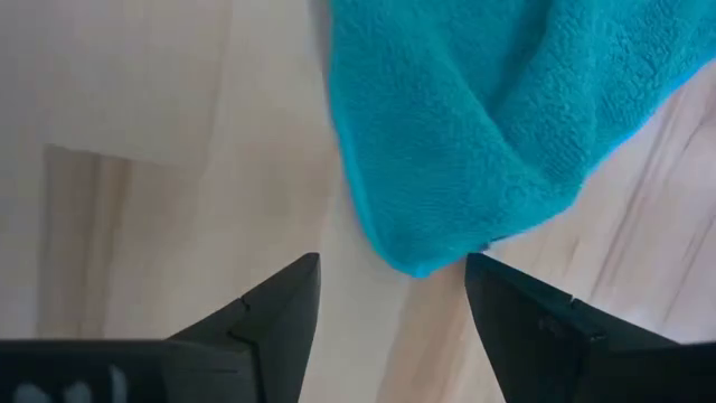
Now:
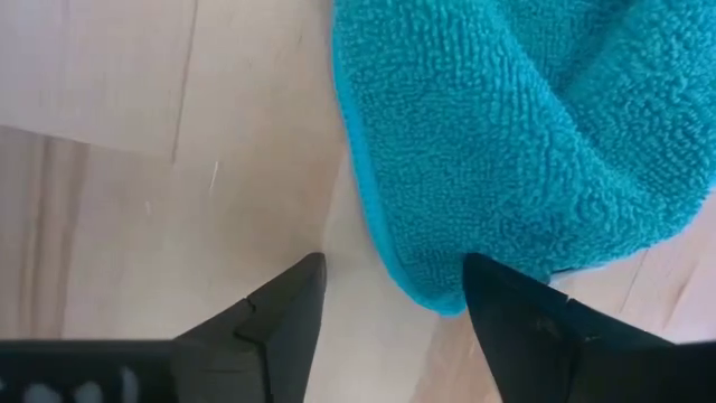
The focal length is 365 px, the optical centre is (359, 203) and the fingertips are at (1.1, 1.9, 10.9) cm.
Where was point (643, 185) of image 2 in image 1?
[546, 175]
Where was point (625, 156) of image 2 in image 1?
[535, 156]
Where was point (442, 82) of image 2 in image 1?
[415, 109]
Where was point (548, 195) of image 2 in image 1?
[487, 186]
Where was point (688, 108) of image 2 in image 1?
[570, 124]
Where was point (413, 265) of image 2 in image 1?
[391, 241]
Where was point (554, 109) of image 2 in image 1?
[489, 127]
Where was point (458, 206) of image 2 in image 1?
[424, 196]
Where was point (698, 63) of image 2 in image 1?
[575, 95]
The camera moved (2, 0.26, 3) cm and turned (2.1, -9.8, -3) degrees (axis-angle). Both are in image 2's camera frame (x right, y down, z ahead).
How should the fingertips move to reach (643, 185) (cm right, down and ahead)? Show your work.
In image 1: (546, 175)
Lens distortion: small, but the shift is too small to rely on once the turn is undone
Depth by eye: about 10.4 cm
Right of the camera = (x - centre x) * depth / focal length = (643 - 359) * 10.4 / 365 = 8.1 cm
Down from the camera = (y - centre y) * depth / focal length = (185 - 203) * 10.4 / 365 = -0.5 cm
From the fingertips = (right, down, depth) - fingertips = (8.1, -0.5, 10.4) - (1.1, 1.9, 10.9) = (7.0, -2.4, -0.5) cm
Would closing now pinch that exact spot? no
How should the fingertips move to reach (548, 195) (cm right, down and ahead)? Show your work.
In image 1: (487, 186)
Lens distortion: small, but the shift is too small to rely on once the turn is undone
Depth by eye: about 10.1 cm
Right of the camera = (x - centre x) * depth / focal length = (548 - 359) * 10.1 / 365 = 5.2 cm
Down from the camera = (y - centre y) * depth / focal length = (195 - 203) * 10.1 / 365 = -0.2 cm
From the fingertips = (right, down, depth) - fingertips = (5.2, -0.2, 10.1) - (1.1, 1.9, 10.9) = (4.1, -2.1, -0.8) cm
Would closing now pinch that exact spot? no
